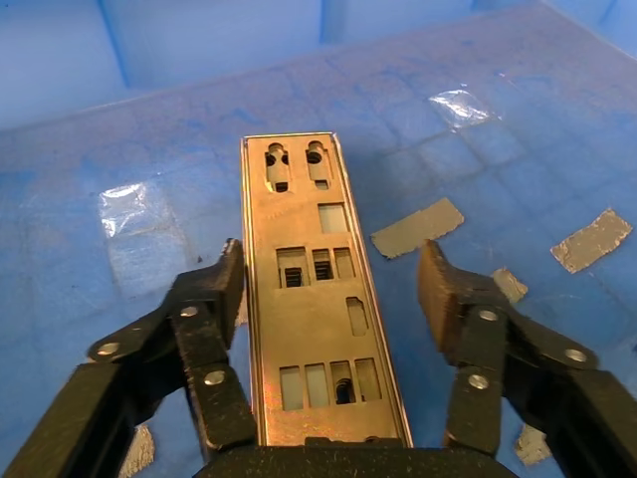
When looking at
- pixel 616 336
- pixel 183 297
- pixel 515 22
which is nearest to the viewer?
pixel 183 297

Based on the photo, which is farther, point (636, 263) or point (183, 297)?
point (636, 263)

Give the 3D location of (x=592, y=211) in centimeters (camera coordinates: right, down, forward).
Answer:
(15.9, -1.6, 25.3)

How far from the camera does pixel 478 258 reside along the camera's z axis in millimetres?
230

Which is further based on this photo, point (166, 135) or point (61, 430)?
point (166, 135)

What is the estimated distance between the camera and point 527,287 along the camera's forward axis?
8.70 inches

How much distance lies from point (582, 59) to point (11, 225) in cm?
41.0

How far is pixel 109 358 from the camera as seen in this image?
0.102 m

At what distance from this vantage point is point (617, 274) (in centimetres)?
22.9

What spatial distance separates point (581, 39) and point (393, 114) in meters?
0.199

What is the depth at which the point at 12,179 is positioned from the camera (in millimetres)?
239

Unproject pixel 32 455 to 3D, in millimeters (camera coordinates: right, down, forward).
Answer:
(-51, 39, 76)

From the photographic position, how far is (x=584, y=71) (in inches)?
13.13

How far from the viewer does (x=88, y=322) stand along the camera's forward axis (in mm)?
194

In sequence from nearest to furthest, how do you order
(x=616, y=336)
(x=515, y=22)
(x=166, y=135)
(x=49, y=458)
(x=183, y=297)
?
(x=49, y=458), (x=183, y=297), (x=616, y=336), (x=166, y=135), (x=515, y=22)

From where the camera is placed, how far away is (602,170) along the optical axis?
0.273 metres

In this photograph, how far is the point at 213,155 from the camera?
25.8 centimetres

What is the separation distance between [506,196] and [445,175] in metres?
0.037

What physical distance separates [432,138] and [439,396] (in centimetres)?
16.3

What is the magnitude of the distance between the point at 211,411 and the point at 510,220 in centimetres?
21.0

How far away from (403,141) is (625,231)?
13.6 centimetres

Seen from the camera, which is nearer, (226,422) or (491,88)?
(226,422)

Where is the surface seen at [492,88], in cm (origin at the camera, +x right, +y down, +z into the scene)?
(12.5, -10.9, 31.5)
